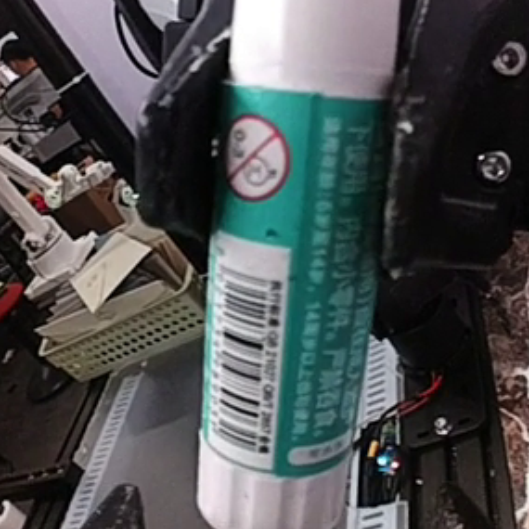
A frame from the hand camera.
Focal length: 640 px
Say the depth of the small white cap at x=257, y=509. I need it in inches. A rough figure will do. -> It's 3 in away.
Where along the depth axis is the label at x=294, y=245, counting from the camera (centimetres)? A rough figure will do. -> Its depth is about 7 cm.
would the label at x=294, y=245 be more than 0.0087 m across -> yes
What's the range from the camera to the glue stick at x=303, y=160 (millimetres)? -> About 72 mm.
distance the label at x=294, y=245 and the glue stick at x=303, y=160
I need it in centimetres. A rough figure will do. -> They're about 1 cm apart.
